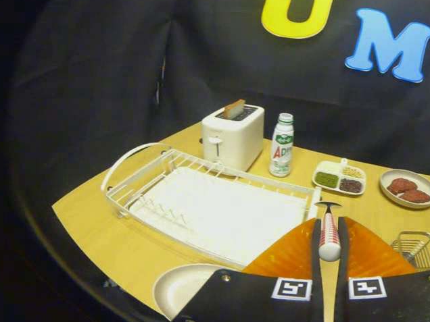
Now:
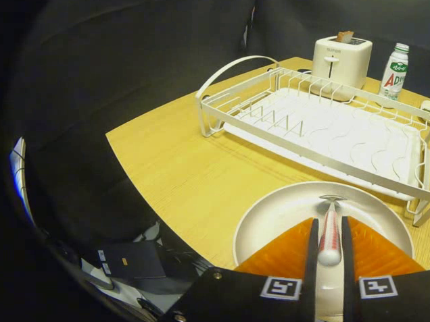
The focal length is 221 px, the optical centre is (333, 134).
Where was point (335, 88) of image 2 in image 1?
[220, 170]
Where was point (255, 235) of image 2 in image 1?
[167, 305]
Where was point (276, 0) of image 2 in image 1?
[182, 57]
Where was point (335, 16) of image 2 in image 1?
[238, 74]
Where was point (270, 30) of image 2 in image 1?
[179, 90]
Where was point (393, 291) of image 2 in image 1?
on the gripper
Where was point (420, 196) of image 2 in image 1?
hidden
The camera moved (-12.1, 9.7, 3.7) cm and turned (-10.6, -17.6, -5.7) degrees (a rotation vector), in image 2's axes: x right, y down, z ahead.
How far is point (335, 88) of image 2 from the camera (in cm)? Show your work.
In image 1: (220, 170)
Lens distortion: too large to triangulate
Depth ≈ 52.9 cm
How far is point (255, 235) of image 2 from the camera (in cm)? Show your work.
In image 1: (167, 305)
Lens distortion: too large to triangulate
Depth ≈ 21.5 cm
